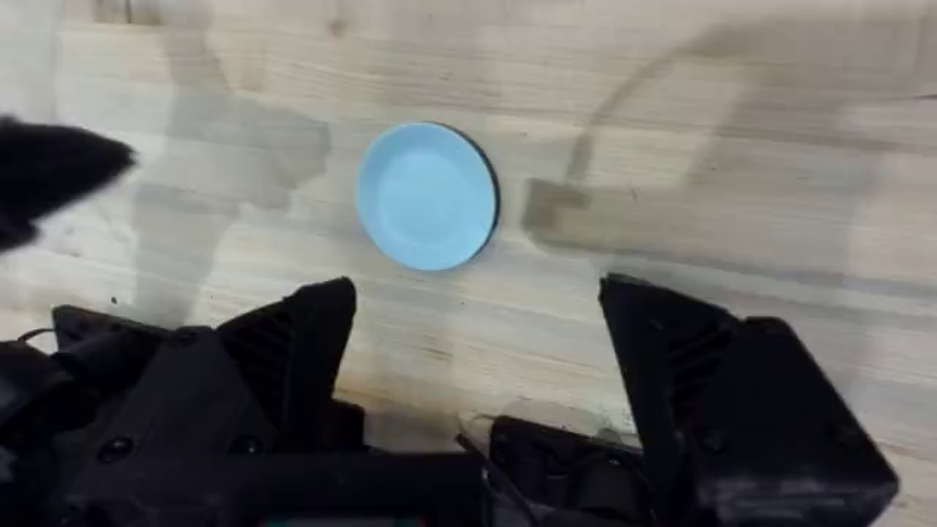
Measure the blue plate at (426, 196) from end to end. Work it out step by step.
Real span ≈ 11.3 cm
Opposite edges: (428, 123), (428, 270)
Span in pixels = 270 − 123 = 147 px
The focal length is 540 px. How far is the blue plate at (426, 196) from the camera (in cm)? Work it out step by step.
Distance from the camera = focal length × real span / span in pixels = 540 × 11.3 / 147 = 41.5 cm
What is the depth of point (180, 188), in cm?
48.8
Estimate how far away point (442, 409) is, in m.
0.47
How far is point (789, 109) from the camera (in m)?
0.33
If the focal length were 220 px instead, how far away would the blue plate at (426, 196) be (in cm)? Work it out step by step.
Distance from the camera = focal length × real span / span in pixels = 220 × 11.3 / 147 = 16.9 cm
